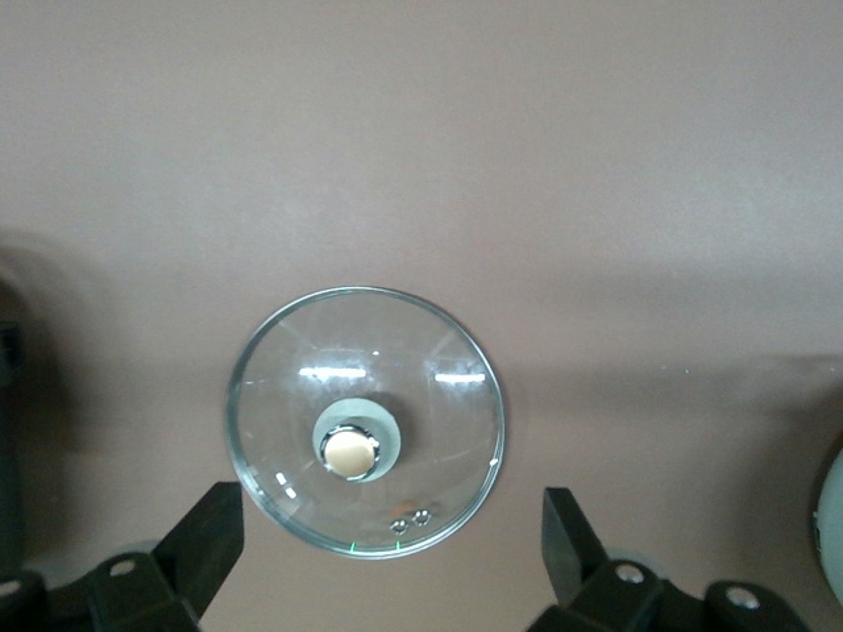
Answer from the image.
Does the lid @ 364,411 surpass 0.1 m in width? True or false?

true

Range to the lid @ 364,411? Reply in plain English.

Estimated at 0.400 m.

